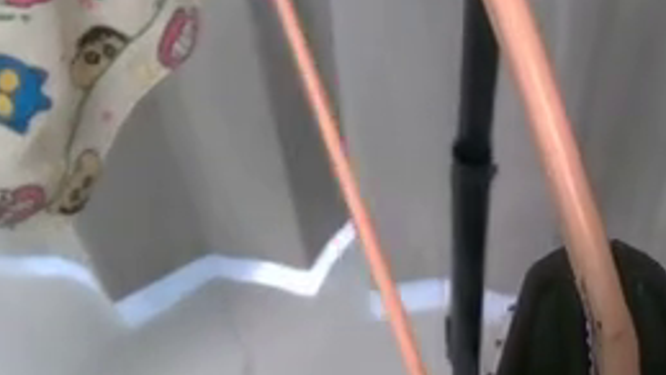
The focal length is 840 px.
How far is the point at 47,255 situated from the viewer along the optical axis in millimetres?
1365

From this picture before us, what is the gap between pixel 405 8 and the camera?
90.8 centimetres

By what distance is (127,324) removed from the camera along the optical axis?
4.211 ft

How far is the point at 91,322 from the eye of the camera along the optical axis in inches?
50.83

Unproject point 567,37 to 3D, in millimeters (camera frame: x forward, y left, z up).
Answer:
(875, -250, 162)

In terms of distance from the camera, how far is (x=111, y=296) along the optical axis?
1.300 m

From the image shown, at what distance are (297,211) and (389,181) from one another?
160 mm

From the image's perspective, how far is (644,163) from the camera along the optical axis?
1037 millimetres

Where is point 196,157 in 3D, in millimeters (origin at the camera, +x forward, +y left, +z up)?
(1189, 175, 36)

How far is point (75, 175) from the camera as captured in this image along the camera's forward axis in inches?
25.42

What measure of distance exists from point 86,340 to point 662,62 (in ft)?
2.918

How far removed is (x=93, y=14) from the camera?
59.6 cm

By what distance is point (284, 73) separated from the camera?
3.399 feet

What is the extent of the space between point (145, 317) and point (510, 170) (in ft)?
1.947

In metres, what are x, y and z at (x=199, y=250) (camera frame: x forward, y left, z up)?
(1.335, 0.196, -0.100)
